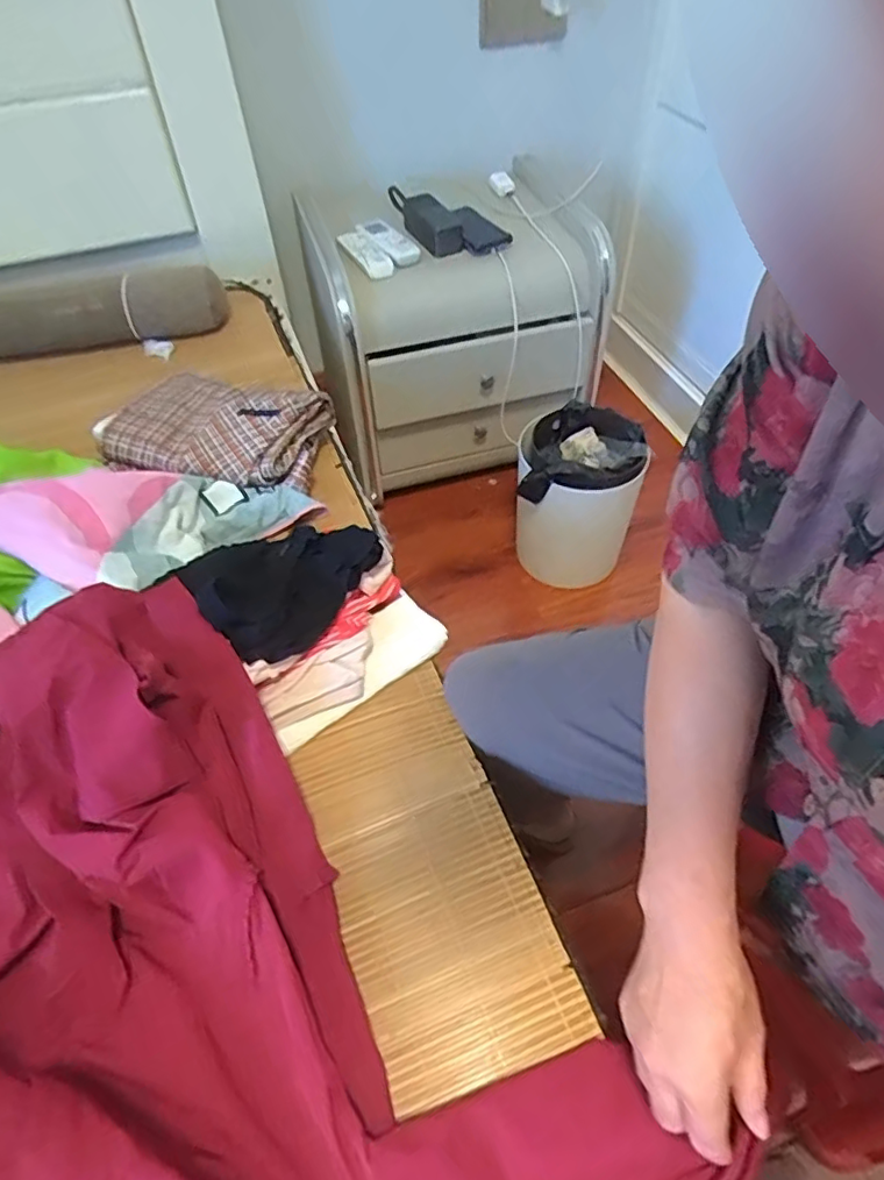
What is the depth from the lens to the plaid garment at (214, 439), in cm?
81.4
